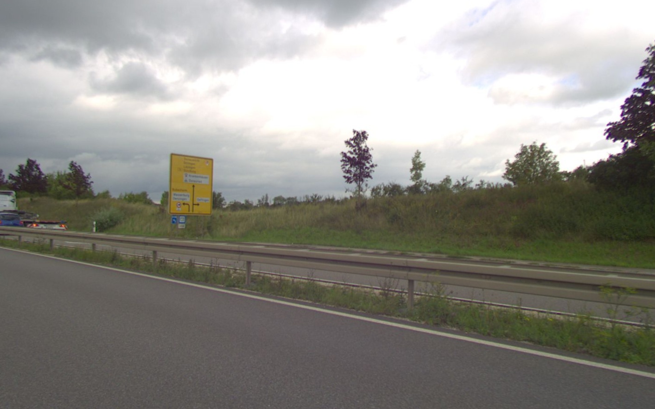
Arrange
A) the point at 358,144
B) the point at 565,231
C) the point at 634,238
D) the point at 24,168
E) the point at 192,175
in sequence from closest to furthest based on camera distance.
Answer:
the point at 634,238
the point at 565,231
the point at 358,144
the point at 192,175
the point at 24,168

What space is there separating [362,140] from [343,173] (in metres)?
2.54

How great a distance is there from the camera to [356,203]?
106 feet

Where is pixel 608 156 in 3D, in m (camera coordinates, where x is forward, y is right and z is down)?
(23.72, 14.32, -2.36)

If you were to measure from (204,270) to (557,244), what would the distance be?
1734 centimetres

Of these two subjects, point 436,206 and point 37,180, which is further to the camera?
point 37,180

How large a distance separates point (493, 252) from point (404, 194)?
12.8m

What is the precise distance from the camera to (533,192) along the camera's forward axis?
26360 millimetres

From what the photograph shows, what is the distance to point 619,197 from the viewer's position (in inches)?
894

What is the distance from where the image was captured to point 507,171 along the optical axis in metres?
32.6

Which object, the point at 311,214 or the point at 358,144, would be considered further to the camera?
the point at 311,214

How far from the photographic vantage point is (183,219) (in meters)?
33.9

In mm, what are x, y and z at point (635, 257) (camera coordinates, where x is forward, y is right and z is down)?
(19513, 12891, 2160)

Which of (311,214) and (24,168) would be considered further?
(24,168)

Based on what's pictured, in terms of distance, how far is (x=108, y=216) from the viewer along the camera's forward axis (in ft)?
140

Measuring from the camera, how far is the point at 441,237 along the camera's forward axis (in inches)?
1029

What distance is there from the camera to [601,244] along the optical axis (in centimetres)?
2100

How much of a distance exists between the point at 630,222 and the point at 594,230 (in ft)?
4.67

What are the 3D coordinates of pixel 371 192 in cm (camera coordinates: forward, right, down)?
(3638, 343, -90)

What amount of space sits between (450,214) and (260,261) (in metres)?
20.6

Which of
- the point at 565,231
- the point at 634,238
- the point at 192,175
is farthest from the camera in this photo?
the point at 192,175

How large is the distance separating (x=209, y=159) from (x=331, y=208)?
10.1 metres

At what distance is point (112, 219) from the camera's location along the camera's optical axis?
4297 centimetres
